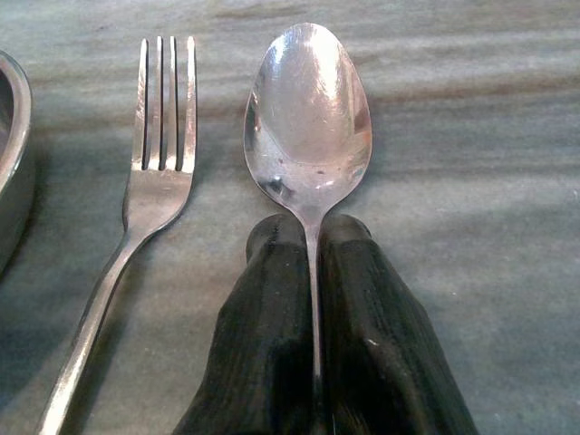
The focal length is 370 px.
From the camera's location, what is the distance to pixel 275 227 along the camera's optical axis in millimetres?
98

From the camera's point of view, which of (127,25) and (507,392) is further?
(127,25)

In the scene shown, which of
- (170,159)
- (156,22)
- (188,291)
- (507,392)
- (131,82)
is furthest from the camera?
(156,22)

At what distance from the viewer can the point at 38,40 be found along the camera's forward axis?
19.4 centimetres

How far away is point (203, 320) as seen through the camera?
0.317 ft

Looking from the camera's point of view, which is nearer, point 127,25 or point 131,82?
point 131,82

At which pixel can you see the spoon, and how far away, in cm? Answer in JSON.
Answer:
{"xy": [309, 118], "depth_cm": 12.5}

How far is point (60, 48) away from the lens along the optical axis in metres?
0.186

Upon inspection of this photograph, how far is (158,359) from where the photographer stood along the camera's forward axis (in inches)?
3.64

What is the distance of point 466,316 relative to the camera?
89mm

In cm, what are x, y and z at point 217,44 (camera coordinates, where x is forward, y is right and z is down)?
(16.9, -3.4, -7.7)

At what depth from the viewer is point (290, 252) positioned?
8.0 centimetres

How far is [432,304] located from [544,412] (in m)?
0.030

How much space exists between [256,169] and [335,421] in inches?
3.10

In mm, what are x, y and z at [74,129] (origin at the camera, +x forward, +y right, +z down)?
(146, -87, -33)

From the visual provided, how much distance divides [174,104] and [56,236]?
0.060 meters

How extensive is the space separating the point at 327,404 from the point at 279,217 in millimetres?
50

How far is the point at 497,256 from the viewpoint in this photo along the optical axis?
0.096 m
